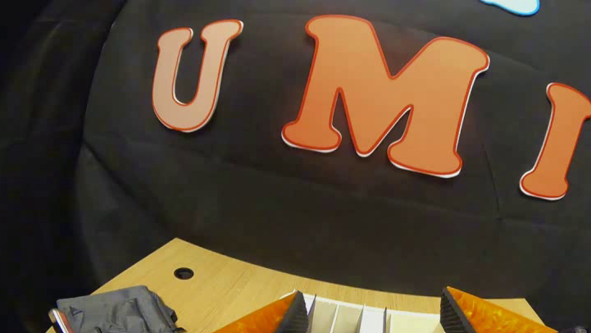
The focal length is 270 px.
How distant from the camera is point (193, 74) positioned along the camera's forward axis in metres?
0.58

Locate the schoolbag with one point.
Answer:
(115, 321)

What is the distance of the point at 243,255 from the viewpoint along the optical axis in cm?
69.7

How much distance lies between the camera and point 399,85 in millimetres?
436

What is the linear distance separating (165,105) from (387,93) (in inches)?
21.77

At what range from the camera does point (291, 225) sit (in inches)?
23.97

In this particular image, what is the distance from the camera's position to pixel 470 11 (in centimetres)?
35.5

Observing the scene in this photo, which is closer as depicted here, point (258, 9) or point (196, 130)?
point (258, 9)

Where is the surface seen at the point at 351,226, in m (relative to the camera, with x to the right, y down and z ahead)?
(0.120, 0.151, 0.558)

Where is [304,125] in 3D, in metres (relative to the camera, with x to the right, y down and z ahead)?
(0.016, -0.091, 0.517)

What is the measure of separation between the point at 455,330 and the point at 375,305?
53.8 centimetres

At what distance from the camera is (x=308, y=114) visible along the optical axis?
50.9 centimetres

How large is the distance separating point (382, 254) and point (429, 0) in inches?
25.73

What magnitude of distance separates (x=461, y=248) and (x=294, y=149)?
45.5cm

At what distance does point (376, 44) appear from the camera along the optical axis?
432 mm

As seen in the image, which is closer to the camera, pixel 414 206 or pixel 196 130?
pixel 414 206

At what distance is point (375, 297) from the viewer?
0.56m

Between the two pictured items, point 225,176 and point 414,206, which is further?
point 225,176
